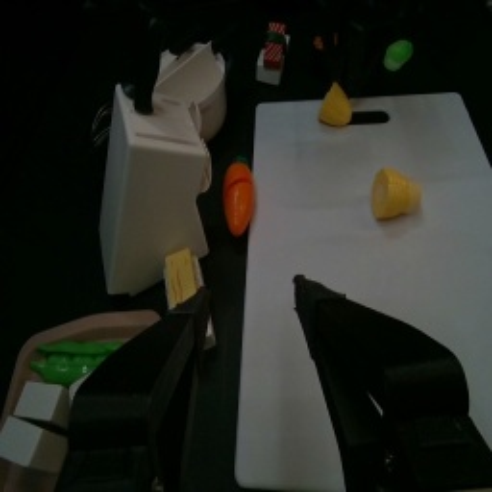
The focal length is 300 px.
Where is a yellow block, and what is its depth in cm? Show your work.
Pixel: (183, 275)
Endpoints: (165, 280), (199, 275)
Size in pixels = √((199 − 165)² + (280 − 275)²) = 34 px
Real size ≈ 3.1 cm
Depth = focal length × real size / size in pixels = 300 × 3.1 / 34 = 27.4 cm
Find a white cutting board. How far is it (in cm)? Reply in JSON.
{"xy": [377, 273], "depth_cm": 27.8}
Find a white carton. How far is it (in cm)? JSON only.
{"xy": [154, 183], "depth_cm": 23.1}
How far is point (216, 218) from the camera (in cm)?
32.4
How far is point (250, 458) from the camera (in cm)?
22.5
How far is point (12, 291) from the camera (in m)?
0.311
